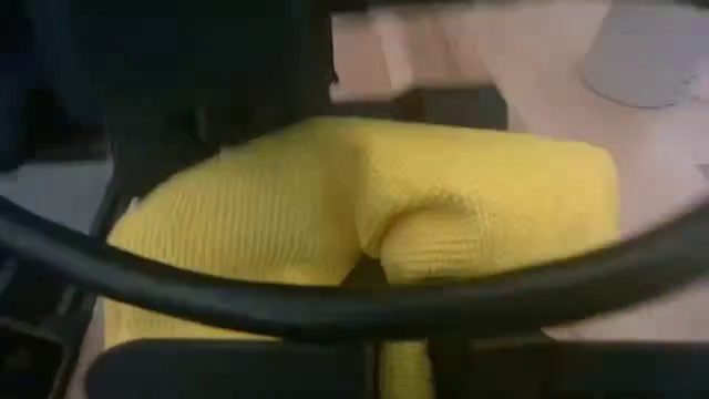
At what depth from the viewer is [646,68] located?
0.792 feet

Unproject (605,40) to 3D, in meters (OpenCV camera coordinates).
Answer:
(0.176, -0.114, 0.251)

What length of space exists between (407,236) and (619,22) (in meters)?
0.26

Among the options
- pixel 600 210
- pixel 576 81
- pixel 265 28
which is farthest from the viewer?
pixel 576 81

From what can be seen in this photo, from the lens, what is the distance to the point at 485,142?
8.6 centimetres

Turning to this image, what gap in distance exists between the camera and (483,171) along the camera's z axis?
0.267 feet

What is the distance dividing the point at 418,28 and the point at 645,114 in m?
0.20

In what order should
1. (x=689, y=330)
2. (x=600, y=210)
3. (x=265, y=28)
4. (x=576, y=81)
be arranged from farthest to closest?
(x=576, y=81)
(x=689, y=330)
(x=600, y=210)
(x=265, y=28)

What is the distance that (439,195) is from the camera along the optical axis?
0.265 feet

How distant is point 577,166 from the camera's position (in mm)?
83

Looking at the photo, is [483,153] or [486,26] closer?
[483,153]

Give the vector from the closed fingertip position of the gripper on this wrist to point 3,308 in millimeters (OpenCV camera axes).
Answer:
(-152, 24, 33)

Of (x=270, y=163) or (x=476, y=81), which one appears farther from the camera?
(x=476, y=81)

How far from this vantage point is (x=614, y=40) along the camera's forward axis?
9.63 inches

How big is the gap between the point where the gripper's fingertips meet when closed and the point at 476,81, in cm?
22.3

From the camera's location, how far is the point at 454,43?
31.7 cm

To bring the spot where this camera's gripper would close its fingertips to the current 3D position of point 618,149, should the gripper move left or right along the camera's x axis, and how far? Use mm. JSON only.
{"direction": "right", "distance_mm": 163}

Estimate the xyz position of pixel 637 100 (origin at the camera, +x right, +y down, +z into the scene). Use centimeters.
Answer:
(20.5, -7.4, 25.9)

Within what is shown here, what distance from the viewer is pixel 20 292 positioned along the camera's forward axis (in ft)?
0.50

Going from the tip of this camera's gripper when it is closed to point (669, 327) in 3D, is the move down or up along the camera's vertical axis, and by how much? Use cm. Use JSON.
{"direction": "down", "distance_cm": 4.1}

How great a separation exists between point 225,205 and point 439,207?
50mm

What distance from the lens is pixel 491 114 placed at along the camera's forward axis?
0.372ft

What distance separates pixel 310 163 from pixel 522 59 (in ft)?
0.93

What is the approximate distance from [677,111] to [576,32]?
0.11 m

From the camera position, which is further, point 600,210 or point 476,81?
point 476,81

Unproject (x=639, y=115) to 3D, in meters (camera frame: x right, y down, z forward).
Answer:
(0.202, -0.061, 0.254)

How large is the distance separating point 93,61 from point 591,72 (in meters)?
0.32
